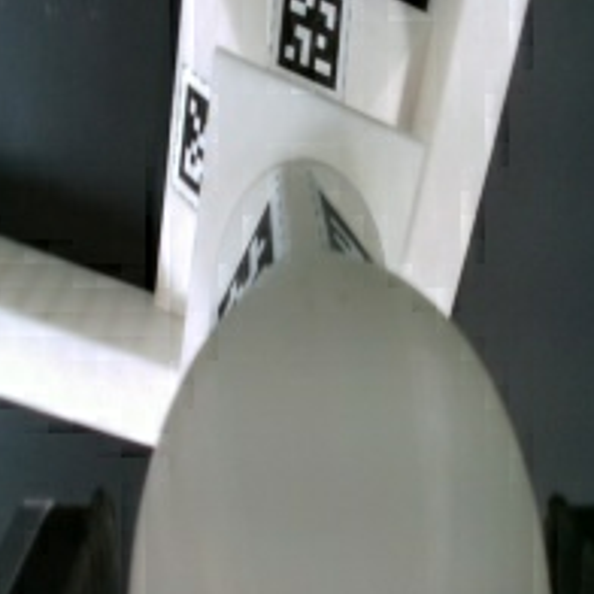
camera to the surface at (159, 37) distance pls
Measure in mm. 171 millimeters
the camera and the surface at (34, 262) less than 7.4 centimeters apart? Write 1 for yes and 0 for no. 0
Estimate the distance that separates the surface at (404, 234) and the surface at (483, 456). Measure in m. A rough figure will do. 0.07 meters
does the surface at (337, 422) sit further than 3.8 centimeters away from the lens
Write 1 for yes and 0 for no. 1
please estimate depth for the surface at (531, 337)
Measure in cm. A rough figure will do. 21 centimeters
